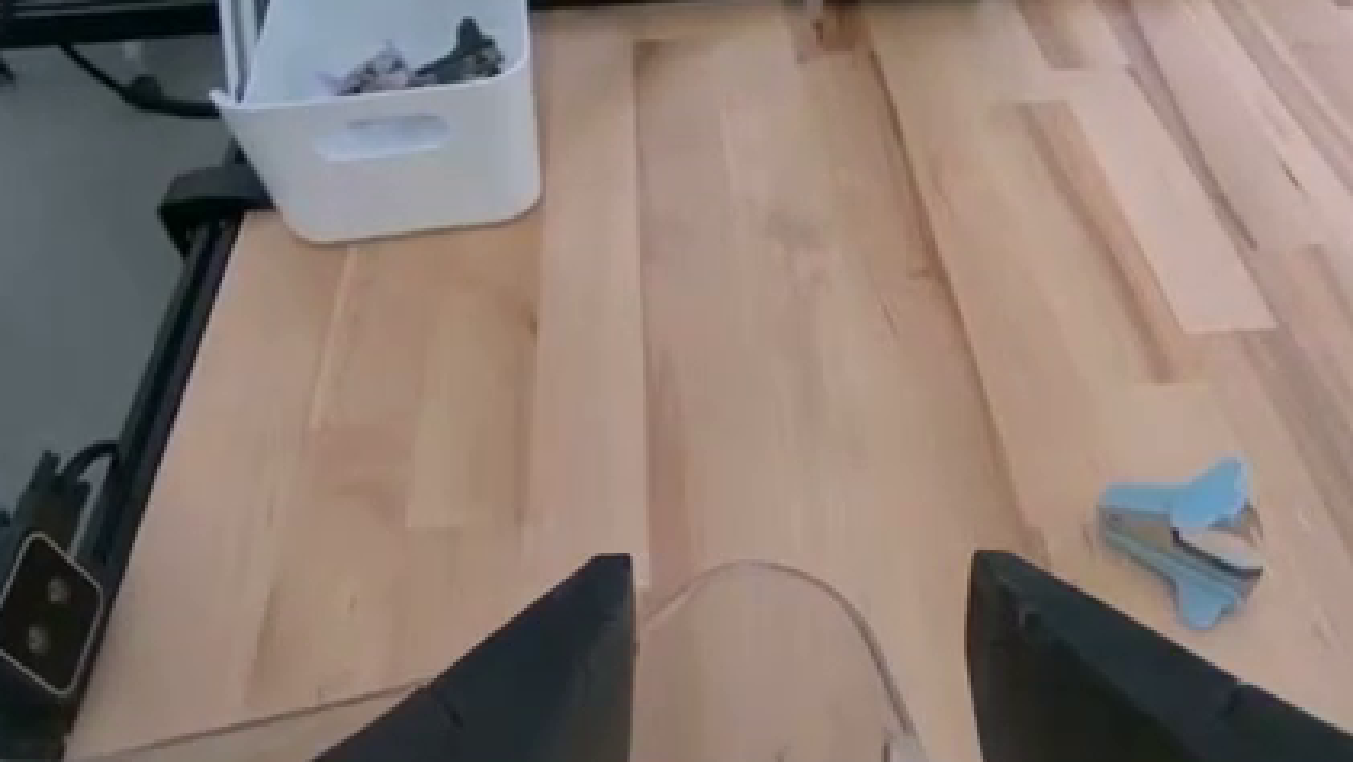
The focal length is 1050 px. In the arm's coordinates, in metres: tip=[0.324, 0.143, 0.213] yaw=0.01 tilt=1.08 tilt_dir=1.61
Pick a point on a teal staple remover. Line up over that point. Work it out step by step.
Teal staple remover: at (1164, 522)
Going straight down, the gripper lands: below the picture
Error right in the picture ≈ 0.132 m
Error up in the picture ≈ 0.149 m
Picture right, in the arm's axes = (cos(yaw), sin(yaw)) = (cos(0.01), sin(0.01)) = (1.000, 0.010)
Picture up, in the arm's axes = (-sin(yaw), cos(yaw)) = (-0.010, 1.000)
Move = error right × picture right + error up × picture up = 0.132 × (1.000, 0.010) + 0.149 × (-0.010, 1.000) = (0.131, 0.150) m
Goal = tip + move = (0.324, 0.143) + (0.131, 0.150) = (0.455, 0.293) m
Length of the move = √(0.131² + 0.150²) = 0.199 m
Lined up before moving (within 0.02 m)? 0.199 ≥ 0.02, so no
